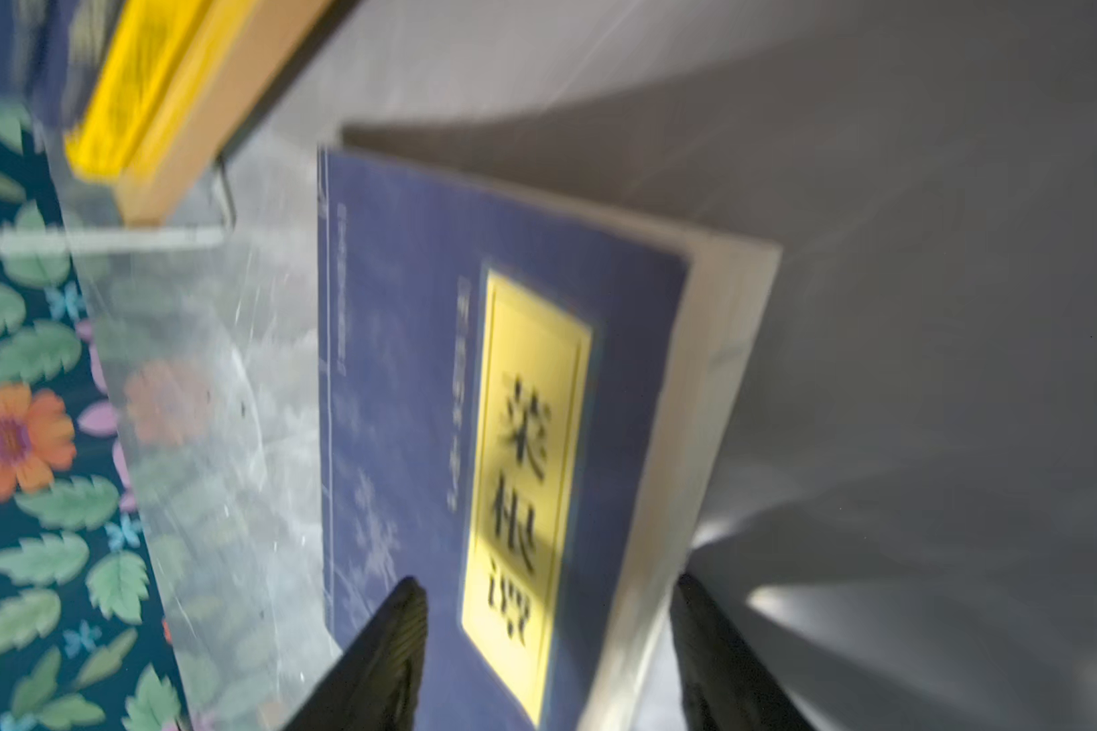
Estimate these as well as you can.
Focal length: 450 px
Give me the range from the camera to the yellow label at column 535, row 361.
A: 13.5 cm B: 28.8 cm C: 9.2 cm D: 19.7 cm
C
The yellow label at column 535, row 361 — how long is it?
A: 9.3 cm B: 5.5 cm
A
